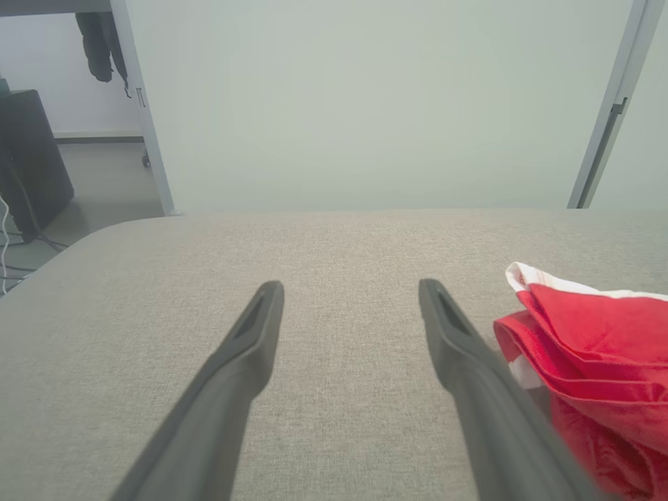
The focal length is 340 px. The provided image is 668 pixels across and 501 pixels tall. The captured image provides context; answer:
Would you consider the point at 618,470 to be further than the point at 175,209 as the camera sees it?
No

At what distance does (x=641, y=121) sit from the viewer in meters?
0.728

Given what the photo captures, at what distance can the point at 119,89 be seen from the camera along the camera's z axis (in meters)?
2.569

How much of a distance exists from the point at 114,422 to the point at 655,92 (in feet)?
3.540

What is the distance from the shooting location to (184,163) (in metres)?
0.800

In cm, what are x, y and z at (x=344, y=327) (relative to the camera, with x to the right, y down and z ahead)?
(0.9, 6.1, 26.9)

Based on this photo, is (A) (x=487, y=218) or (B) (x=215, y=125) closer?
(A) (x=487, y=218)

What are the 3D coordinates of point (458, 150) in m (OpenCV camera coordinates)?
(0.284, -0.229, 0.774)

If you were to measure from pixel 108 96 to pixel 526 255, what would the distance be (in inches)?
125.06

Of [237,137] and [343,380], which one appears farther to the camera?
[237,137]

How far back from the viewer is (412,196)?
32.74 inches

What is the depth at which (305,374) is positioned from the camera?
23.3 centimetres

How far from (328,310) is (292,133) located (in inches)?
22.44

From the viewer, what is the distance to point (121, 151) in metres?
2.526

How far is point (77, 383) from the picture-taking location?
23.8 cm

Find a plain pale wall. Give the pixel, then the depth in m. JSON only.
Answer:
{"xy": [364, 104], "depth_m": 0.730}

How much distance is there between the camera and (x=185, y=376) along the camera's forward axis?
0.777 ft

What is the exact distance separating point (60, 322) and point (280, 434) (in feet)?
0.755
